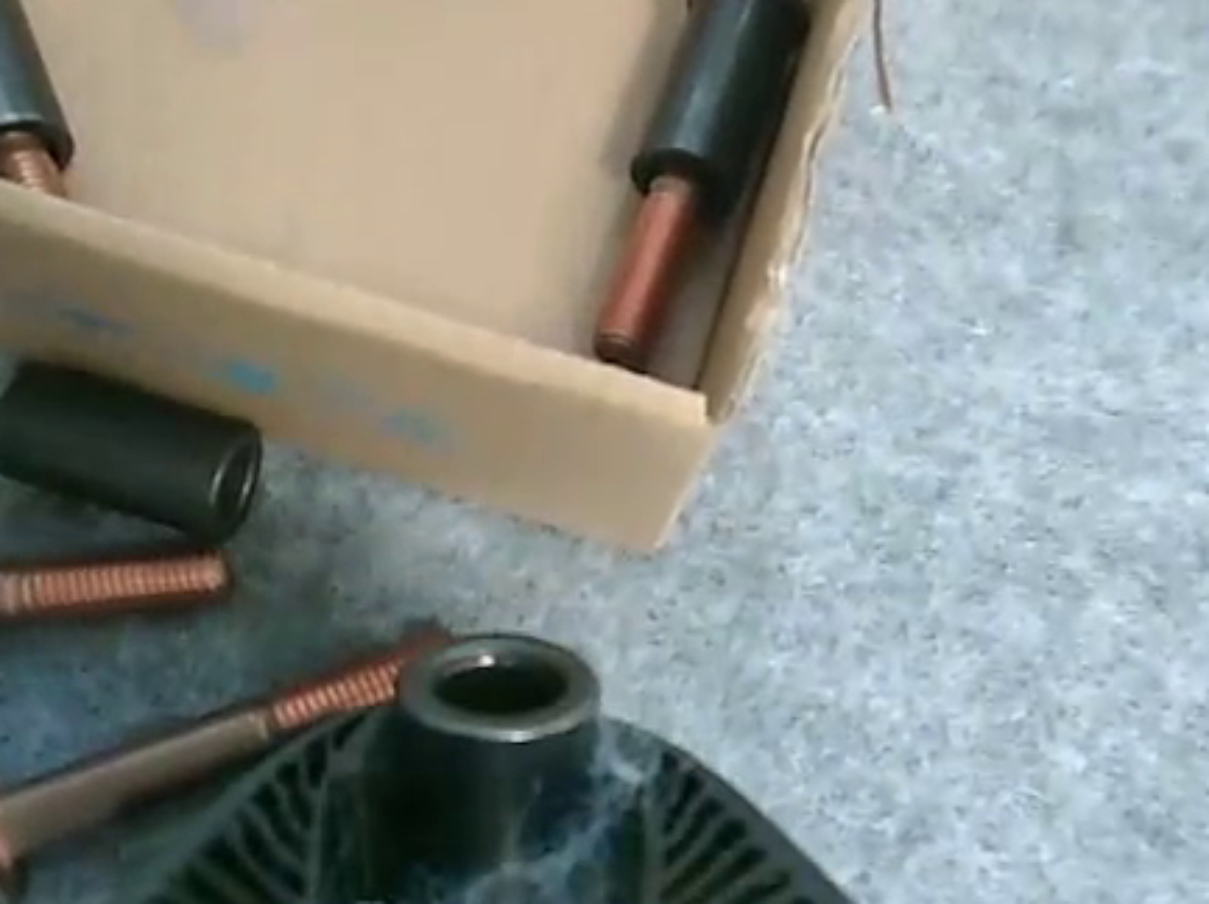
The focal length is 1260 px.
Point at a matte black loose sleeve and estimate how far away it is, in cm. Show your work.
Pixel: (129, 453)
Opposite edges: (107, 507), (146, 391)
Span in pixels = √((146 - 107)² + (507 - 391)²) = 122 px
Real span ≈ 1.8 cm
Distance = focal length · real span / span in pixels = 1260 · 1.8 / 122 = 18.6 cm
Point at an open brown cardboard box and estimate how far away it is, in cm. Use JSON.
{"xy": [258, 350], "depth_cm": 16.3}
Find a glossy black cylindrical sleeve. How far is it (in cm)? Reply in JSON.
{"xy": [484, 871], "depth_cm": 10.9}
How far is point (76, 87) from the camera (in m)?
0.21
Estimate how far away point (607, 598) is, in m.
0.19
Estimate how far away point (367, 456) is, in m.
0.19
